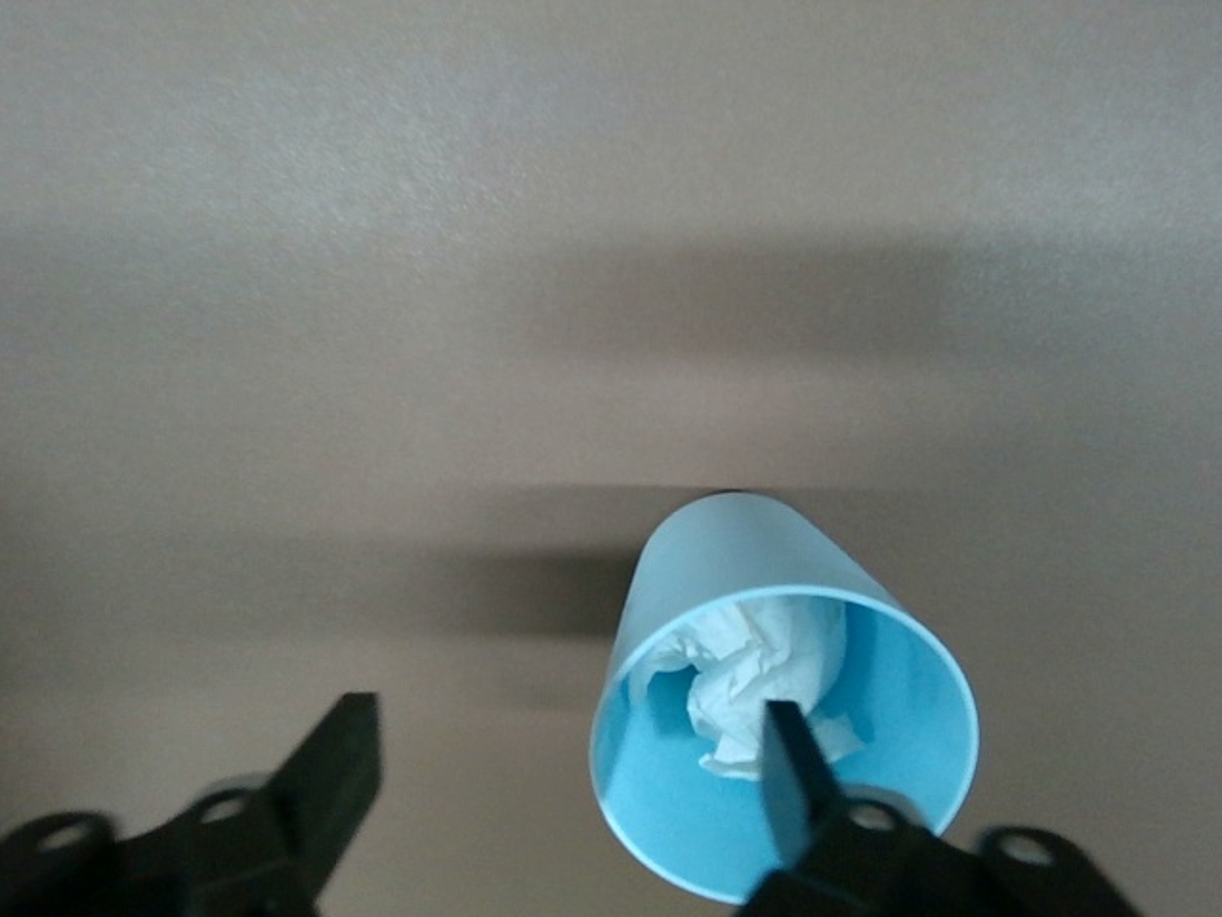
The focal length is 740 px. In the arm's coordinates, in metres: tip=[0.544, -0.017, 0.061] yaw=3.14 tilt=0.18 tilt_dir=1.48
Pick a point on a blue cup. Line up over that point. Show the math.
Blue cup: pixel (694, 822)
Spot straight below the gripper: (586, 609)
Error right in the picture ≈ 0.028 m
Error up in the picture ≈ -0.021 m
Picture right, in the arm's axes = (cos(yaw), sin(yaw)) = (cos(3.14), sin(3.14)) = (-1.000, 0.002)
Picture up, in the arm's axes = (-sin(yaw), cos(yaw)) = (-0.002, -1.000)
Move = error right × picture right + error up × picture up = 0.028 × (-1.000, 0.002) + (-0.021) × (-0.002, -1.000) = (-0.028, 0.021) m
Goal = tip + move = (0.544, -0.017) + (-0.028, 0.021) = (0.516, 0.004) m
Length of the move = √((-0.028)² + 0.021²) = 0.035 m
Lined up before moving (within 0.02 m)? 0.035 ≥ 0.02, so no
